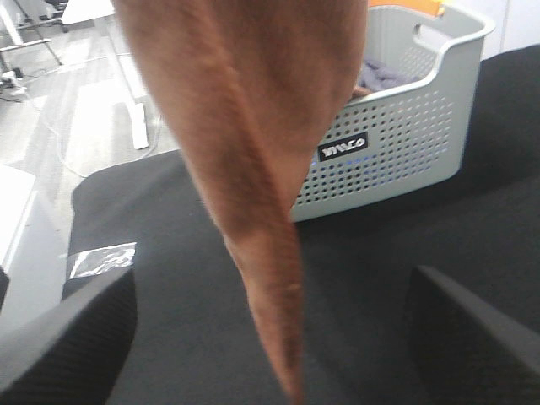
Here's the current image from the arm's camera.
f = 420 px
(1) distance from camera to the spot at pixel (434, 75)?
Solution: about 0.393m
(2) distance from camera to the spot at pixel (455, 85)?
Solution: about 0.409m
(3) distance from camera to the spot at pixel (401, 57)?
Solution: about 0.579m
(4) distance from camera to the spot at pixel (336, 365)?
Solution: about 0.360m
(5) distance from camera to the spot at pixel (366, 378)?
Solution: about 0.348m
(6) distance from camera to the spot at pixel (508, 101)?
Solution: about 0.644m
